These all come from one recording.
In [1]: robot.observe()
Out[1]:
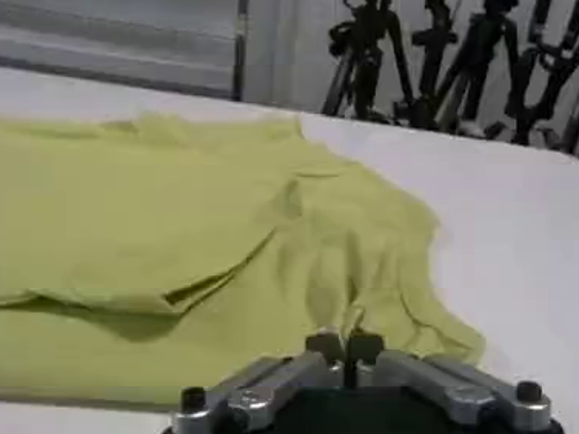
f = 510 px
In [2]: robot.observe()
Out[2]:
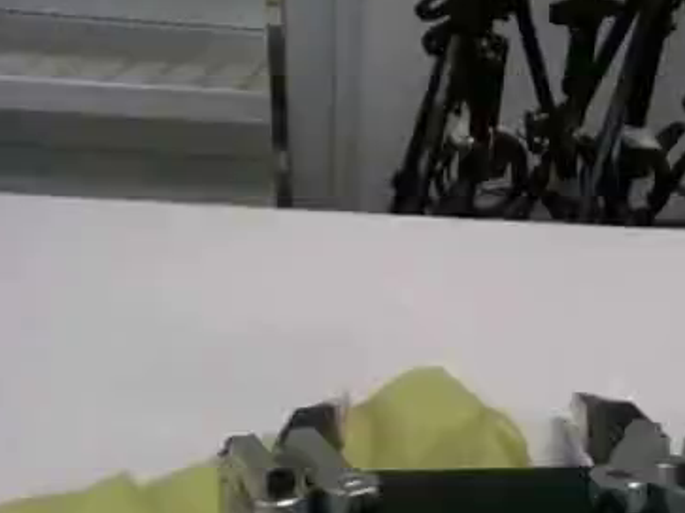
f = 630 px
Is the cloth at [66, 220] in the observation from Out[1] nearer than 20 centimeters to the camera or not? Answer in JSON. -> {"answer": false}
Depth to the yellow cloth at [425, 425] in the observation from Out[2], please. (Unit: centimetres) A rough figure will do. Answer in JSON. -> {"answer_cm": 22}
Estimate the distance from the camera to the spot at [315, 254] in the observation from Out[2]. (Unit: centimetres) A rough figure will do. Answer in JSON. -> {"answer_cm": 34}
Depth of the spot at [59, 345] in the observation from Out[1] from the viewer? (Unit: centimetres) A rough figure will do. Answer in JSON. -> {"answer_cm": 22}
